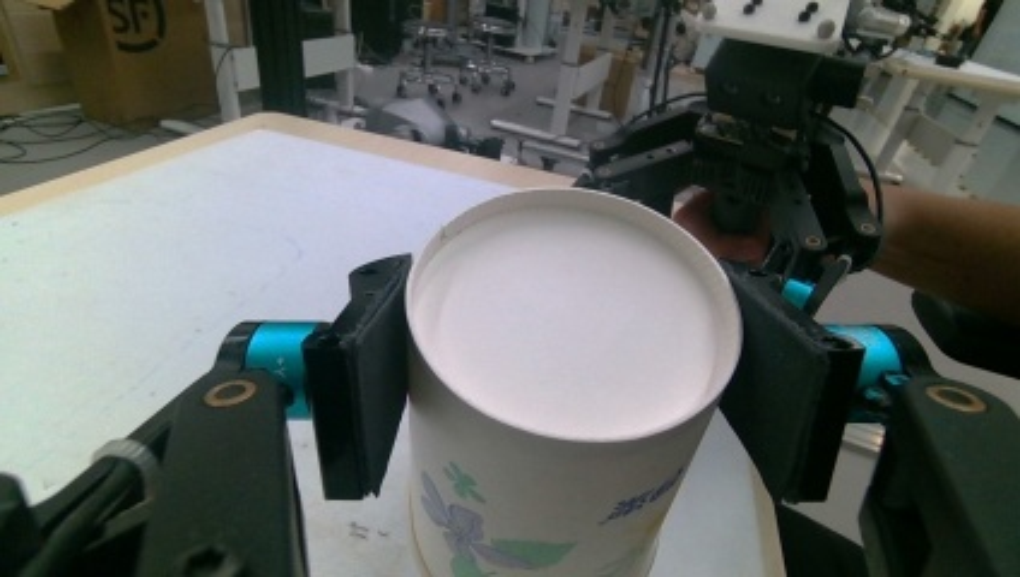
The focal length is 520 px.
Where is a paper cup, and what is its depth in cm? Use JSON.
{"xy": [566, 397], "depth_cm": 8.1}
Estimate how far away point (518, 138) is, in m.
2.647
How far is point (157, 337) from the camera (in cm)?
28.2
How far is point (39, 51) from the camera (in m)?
2.172
